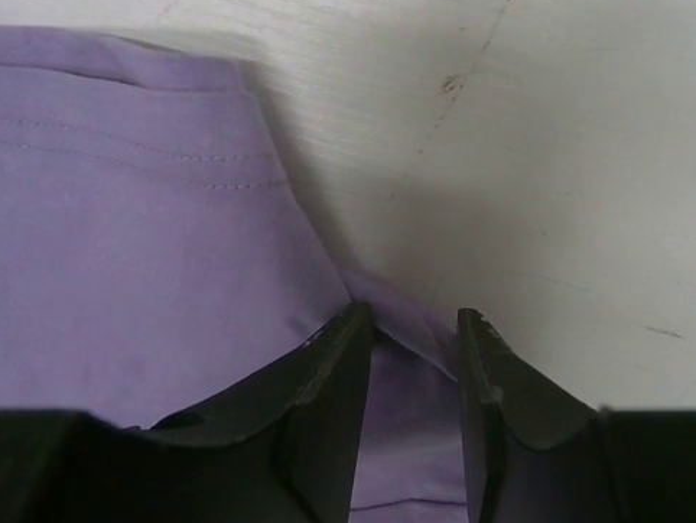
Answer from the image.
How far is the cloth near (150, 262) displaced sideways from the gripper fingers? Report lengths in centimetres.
Close to 7 centimetres left.
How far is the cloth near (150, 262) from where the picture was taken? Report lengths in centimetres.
Around 15 centimetres.
